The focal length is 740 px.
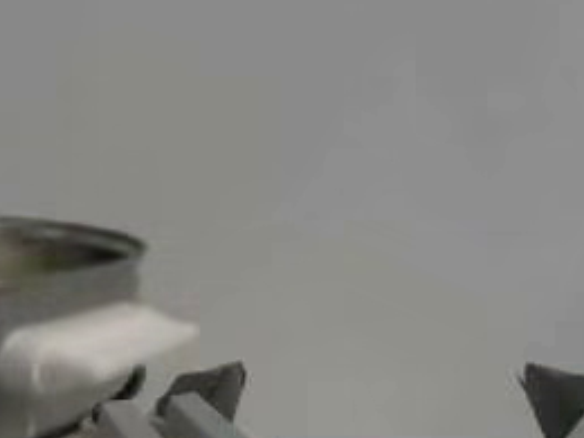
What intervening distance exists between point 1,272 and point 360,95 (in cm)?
28.9

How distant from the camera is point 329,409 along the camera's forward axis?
611mm

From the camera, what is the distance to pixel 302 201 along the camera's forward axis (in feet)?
1.98

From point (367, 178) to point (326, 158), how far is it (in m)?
0.04

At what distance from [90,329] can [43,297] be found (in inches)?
0.92

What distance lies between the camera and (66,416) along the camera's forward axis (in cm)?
33.0

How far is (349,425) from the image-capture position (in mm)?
607

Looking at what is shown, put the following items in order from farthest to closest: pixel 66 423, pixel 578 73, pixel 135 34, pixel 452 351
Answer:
pixel 135 34, pixel 452 351, pixel 578 73, pixel 66 423

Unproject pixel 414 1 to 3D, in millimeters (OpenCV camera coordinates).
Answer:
(94, -167, 556)

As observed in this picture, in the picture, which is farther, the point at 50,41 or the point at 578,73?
the point at 50,41

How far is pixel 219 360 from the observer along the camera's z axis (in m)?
0.65

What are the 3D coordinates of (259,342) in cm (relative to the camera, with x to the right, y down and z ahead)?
(-2.6, 10.4, 62.9)

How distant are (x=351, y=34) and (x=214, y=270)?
0.23 m

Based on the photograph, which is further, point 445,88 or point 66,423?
point 445,88

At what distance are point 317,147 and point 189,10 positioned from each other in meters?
0.16

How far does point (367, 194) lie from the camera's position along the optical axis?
0.58m

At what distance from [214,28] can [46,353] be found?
0.39m

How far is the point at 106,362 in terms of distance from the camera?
0.30 meters

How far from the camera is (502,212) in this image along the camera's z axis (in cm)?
54.5

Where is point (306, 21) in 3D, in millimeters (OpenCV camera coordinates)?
(13, -159, 589)

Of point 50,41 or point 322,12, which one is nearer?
point 322,12

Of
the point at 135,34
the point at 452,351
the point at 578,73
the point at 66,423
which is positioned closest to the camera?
the point at 66,423

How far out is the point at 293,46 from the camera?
0.59 metres
